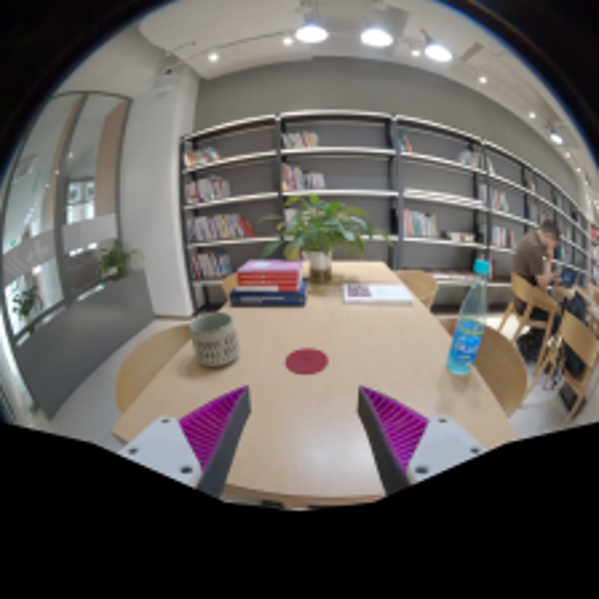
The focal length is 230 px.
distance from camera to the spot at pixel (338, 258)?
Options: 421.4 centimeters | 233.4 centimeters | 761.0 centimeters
233.4 centimeters
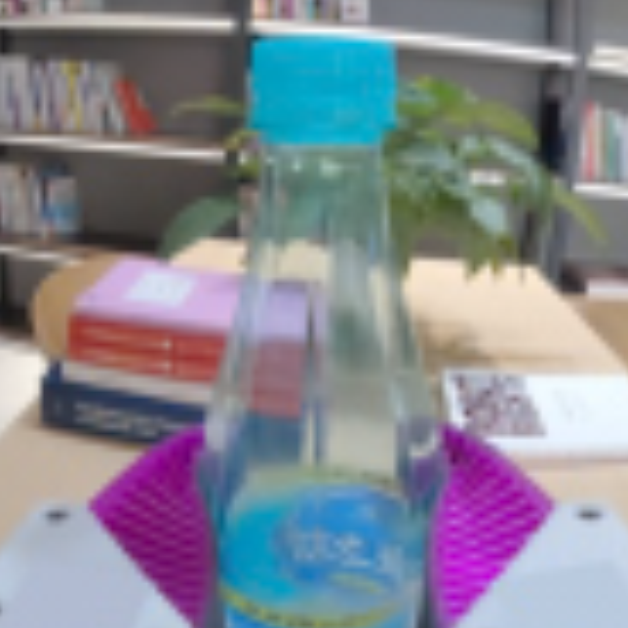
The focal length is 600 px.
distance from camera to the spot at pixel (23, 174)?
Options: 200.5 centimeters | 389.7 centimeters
200.5 centimeters
